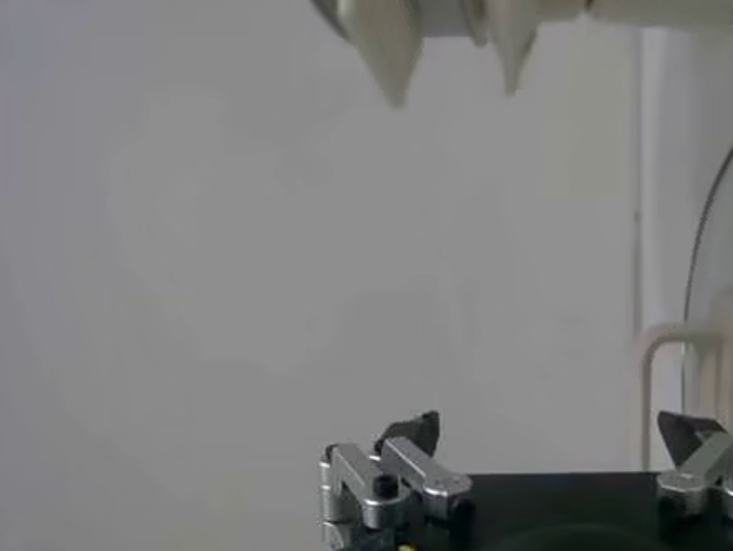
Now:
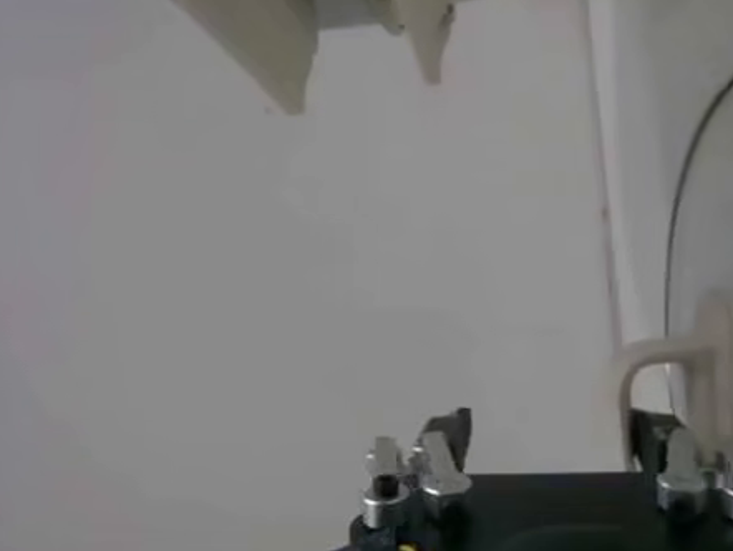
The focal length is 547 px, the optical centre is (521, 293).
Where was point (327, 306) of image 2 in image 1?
[379, 281]
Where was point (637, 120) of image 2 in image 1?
[675, 139]
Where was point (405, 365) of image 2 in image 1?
[444, 341]
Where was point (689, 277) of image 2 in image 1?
[708, 279]
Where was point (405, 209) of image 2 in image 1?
[456, 201]
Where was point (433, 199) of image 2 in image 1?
[482, 194]
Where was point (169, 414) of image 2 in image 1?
[232, 365]
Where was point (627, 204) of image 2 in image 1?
[659, 213]
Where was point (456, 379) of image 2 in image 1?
[489, 358]
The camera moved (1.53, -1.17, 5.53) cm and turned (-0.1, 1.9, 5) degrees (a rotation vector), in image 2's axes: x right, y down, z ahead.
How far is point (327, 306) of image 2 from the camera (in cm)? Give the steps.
Same point in image 1: (379, 281)
Lens distortion: small
Without the rotation = (379, 281) rotated by (0.1, -1.9, -5) degrees = (359, 293)
Parallax in x = 359 − 327 = 32 px
Pixels from centre = 359 − 521 = -162 px
Depth = (focal length × move right − pixels from centre × move ahead) ÷ parallax = (547 × 1.53 − (-162) × 5.53) ÷ 32 = (836.91 − (-895.86)) ÷ 32 = 1732.77 ÷ 32 = 54.1 cm
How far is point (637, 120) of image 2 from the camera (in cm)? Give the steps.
Same point in image 1: (675, 139)
Lens distortion: small
Without the rotation = (675, 139) rotated by (0.1, -1.9, -5) degrees = (642, 127)
Parallax in y = 127 − 120 = 7 px, too small to triangulate
Depth ≈ 39.8 cm
